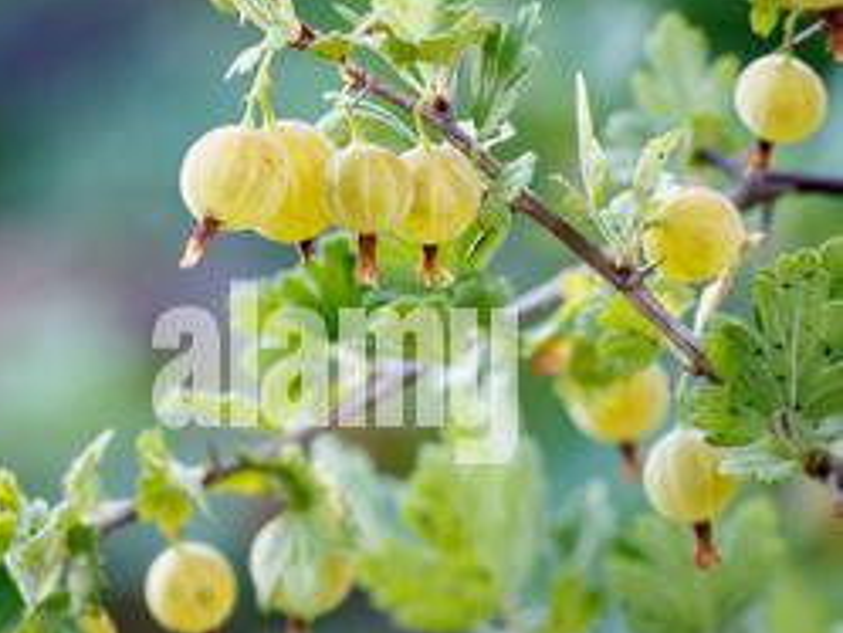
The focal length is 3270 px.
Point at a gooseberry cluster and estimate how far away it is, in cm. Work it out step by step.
Location: (326, 191)
Edges: (181, 177), (479, 208)
Size in the image = sqrt((479 - 181)^2 + (208 - 177)^2) = 300 px
Real size: about 3.6 cm
Distance from the camera = focal length * real size / size in the image = 3270 * 3.6 / 300 = 39.2 cm
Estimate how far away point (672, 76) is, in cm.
51.4
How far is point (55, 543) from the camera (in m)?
0.429
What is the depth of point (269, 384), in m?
0.465
